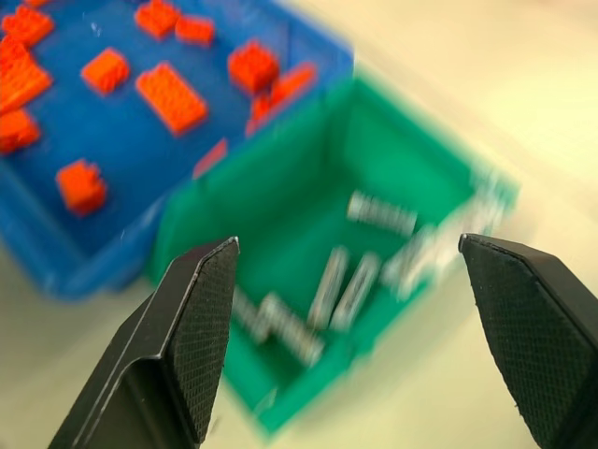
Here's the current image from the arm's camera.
- the orange brick seen at column 171, row 97 observed depth: 30.4 centimeters
- the small silver-grey cylindrical battery seen at column 327, row 295 observed depth: 22.7 centimeters
- the orange brick seen at column 171, row 97 - width: 3.5 centimeters
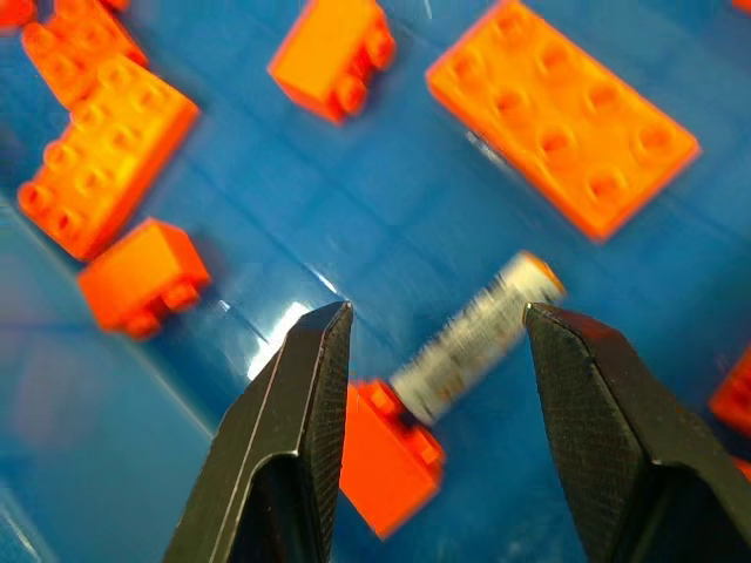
- the battery observed depth: 12.1 centimeters
- the orange brick seen at column 593, row 146 observed depth: 11.8 centimeters
- the battery - width: 1.6 centimeters
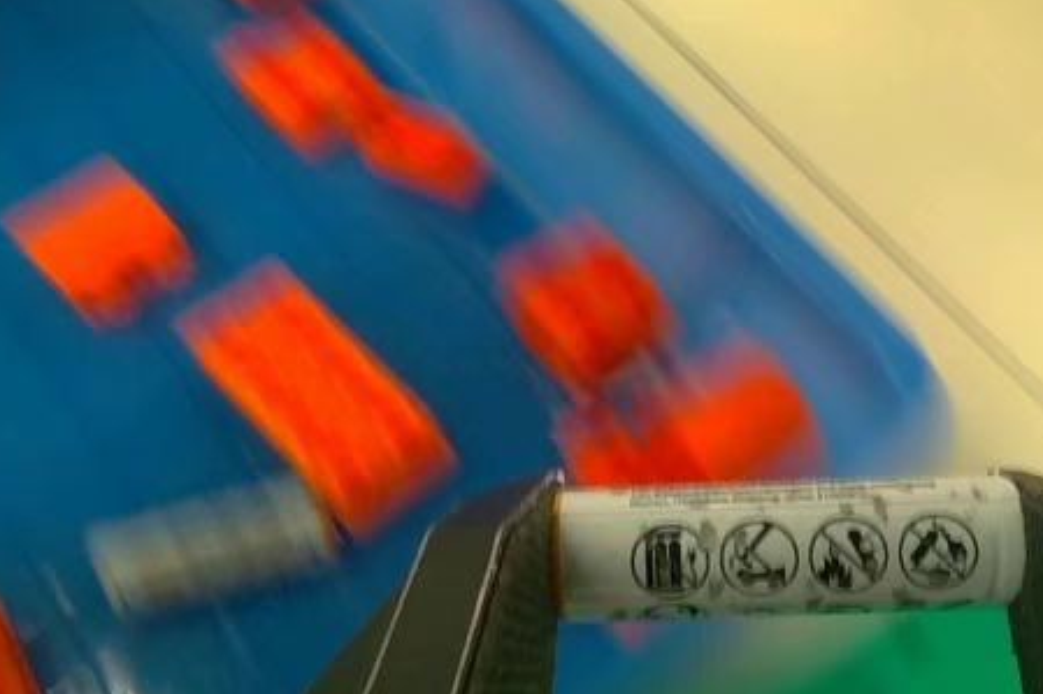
- the small silver-grey cylindrical battery seen at column 203, row 548 observed depth: 21.2 centimeters
- the orange brick seen at column 354, row 432 observed depth: 22.8 centimeters
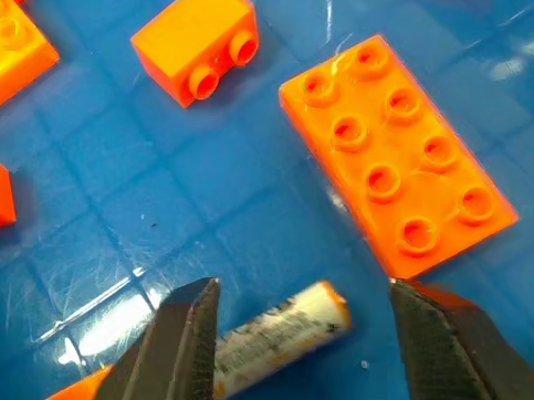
- the orange brick seen at column 423, row 201 observed depth: 10.9 centimeters
- the battery seen at column 310, row 318 observed depth: 10.6 centimeters
